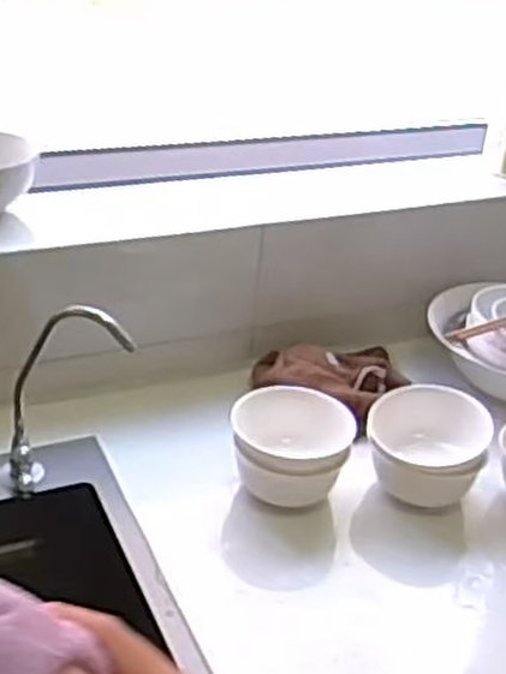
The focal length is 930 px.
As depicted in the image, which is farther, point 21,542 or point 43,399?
point 43,399

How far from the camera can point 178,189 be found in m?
1.352

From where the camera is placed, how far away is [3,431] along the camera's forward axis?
0.890 m

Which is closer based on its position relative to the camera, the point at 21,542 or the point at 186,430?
the point at 21,542

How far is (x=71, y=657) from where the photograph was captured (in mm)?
411

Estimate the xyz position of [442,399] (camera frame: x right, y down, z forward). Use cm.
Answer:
(19.1, 6.3, 94.4)

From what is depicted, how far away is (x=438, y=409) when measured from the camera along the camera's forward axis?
0.938 m

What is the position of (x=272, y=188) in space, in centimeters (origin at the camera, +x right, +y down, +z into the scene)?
(2.8, -21.6, 133.8)

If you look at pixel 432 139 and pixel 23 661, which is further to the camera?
pixel 432 139

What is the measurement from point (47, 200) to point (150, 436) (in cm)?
33.0

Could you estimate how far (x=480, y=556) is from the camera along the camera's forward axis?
0.959 m

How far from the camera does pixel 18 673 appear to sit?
39.1cm

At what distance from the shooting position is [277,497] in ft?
2.903

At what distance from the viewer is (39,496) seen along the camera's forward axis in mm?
889

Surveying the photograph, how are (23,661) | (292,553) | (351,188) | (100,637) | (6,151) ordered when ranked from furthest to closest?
(351,188) > (6,151) > (292,553) > (100,637) > (23,661)

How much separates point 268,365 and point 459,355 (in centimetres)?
22.8

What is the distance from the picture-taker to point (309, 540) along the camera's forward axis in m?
0.876

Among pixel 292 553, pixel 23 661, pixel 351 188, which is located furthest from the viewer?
pixel 351 188

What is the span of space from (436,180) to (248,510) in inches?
22.74

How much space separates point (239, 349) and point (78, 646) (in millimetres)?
684

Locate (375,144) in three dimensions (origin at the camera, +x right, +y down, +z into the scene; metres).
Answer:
(0.171, -0.269, 1.293)

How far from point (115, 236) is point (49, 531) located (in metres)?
0.355

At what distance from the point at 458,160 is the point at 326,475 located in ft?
1.910
